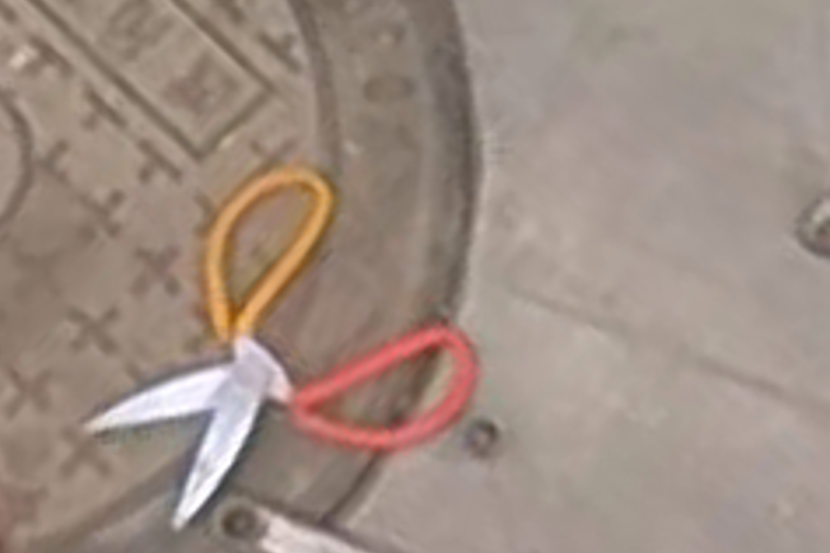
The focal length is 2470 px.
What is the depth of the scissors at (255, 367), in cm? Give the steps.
Edges: (87, 432), (335, 206)
Real span parallel to the image plane ≈ 18.0 cm
Apparent span = √((335 - 87)² + (432 - 206)²) = 336 px
Distance = focal length · real span / apparent span = 2470 · 18.0 / 336 = 132.3 cm
